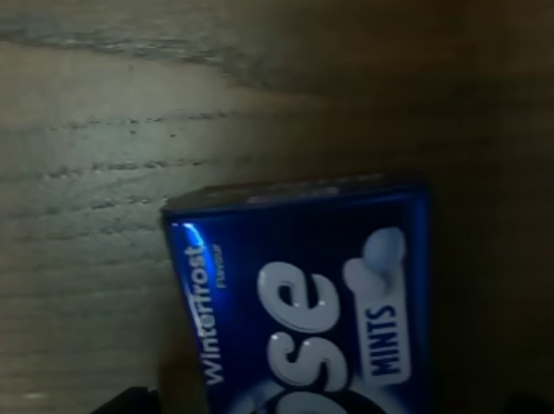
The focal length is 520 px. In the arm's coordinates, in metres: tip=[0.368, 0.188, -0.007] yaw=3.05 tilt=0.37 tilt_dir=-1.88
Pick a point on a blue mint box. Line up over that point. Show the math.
Blue mint box: pixel (311, 357)
Where the gripper would land: (343, 387)
Error right in the image ≈ -0.005 m
Error up in the image ≈ 0.013 m
Image right, in the arm's axes = (cos(yaw), sin(yaw)) = (cos(3.05), sin(3.05)) = (-0.996, 0.091)
Image up, in the arm's axes = (-sin(yaw), cos(yaw)) = (-0.091, -0.996)
Move = error right · image right + error up · image up = -0.005 · (-0.996, 0.091) + 0.013 · (-0.091, -0.996) = (0.004, -0.013) m
Goal = tip + move = (0.368, 0.188) + (0.004, -0.013) = (0.372, 0.175) m
Distance to move = √(0.004² + (-0.013)²) = 0.014 m
Lined up before moving (within 0.02 m)? 0.014 < 0.02, so yes
